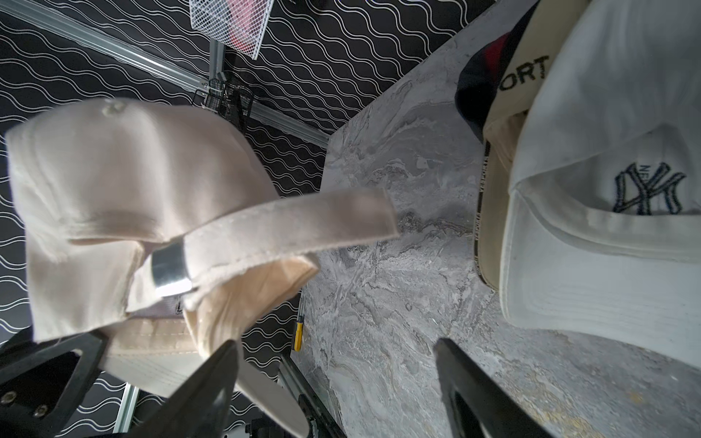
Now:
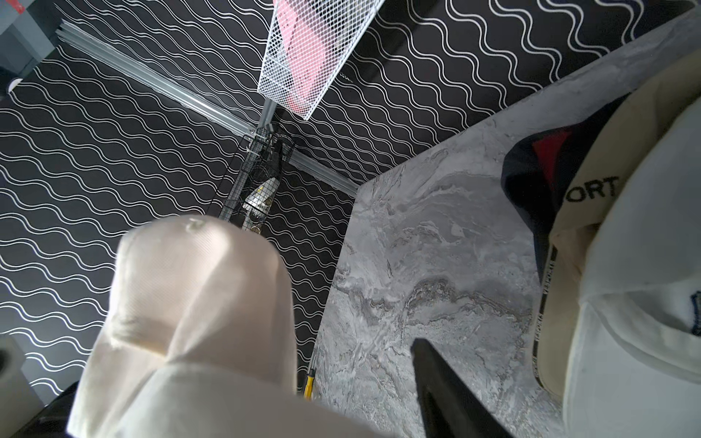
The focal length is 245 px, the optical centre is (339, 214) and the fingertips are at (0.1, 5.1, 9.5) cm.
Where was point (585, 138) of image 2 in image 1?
[524, 27]
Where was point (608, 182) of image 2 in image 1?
[538, 63]
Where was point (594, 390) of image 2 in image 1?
[525, 274]
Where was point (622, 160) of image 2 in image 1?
[553, 37]
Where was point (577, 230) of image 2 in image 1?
[508, 120]
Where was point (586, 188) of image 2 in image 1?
[517, 73]
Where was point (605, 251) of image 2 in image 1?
[532, 134]
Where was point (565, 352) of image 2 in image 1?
[499, 243]
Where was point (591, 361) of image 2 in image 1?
[523, 249]
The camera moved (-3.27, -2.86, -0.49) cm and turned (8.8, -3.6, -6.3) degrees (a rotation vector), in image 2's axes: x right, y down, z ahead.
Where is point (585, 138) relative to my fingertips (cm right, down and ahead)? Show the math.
Same point in image 1: (524, 27)
Lens distortion: small, but non-square pixels can throw off triangulation
Depth by eye ≈ 18.9 cm
Right of the camera ≈ 19.0 cm
Down from the camera ≈ -5.4 cm
Offset = (right, down, depth) - fingertips = (19.0, -5.4, 18.9) - (0.1, 5.1, 9.5) = (18.9, -10.5, 9.4) cm
Would the fingertips close on that exact spot? no
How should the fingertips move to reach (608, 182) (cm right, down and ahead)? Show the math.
Same point in image 1: (538, 63)
Lens distortion: small, but non-square pixels can throw off triangulation
Depth by eye ≈ 15.1 cm
Right of the camera ≈ 16.6 cm
Down from the camera ≈ -1.8 cm
Offset = (right, down, depth) - fingertips = (16.6, -1.8, 15.1) - (0.1, 5.1, 9.5) = (16.5, -6.9, 5.6) cm
Would the fingertips close on that exact spot? no
